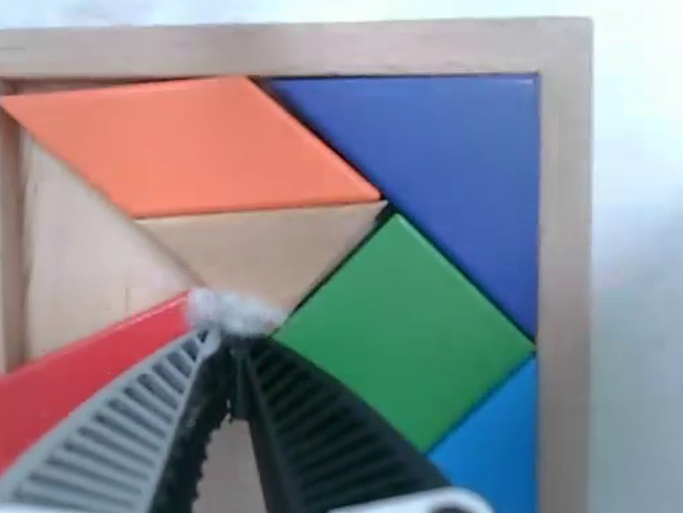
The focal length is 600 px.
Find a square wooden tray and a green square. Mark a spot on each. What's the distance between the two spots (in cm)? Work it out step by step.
Square wooden tray: pixel (260, 46), depth ≈ 11.1 cm
Green square: pixel (400, 329), depth ≈ 11.4 cm
Difference across the image ≈ 5.9 cm
Depth difference = 11.4 - 11.1 = 0.3 cm
Straight-line distance = sqrt(difference across the image^2 + depth difference^2) = sqrt(5.9^2 + 0.3^2) = 5.9 cm
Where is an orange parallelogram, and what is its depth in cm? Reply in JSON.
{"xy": [188, 142], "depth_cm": 11.3}
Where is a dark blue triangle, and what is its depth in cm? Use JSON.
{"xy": [442, 164], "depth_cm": 10.9}
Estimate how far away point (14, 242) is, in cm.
12.5
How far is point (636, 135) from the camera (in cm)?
11.0
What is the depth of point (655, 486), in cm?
11.7
